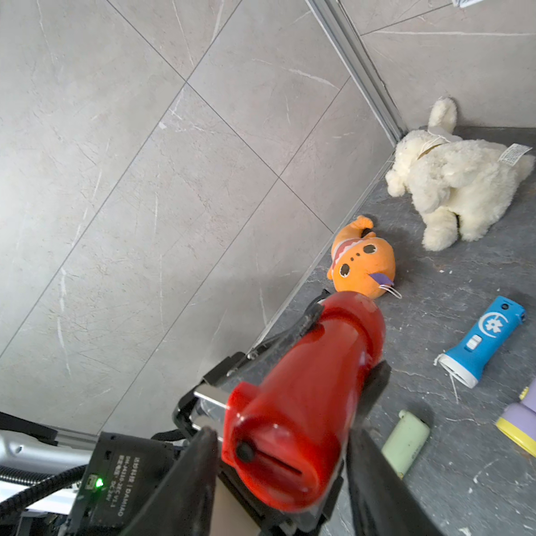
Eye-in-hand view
Input: Teleop check — nudging the hand 8cm forward, would it still be short of the prongs @ [211, 396]? True or false?
Output: False
Input: In this wrist-cam shot, is the prongs @ [211, 396] on the left or the right side of the fingers?
Output: left
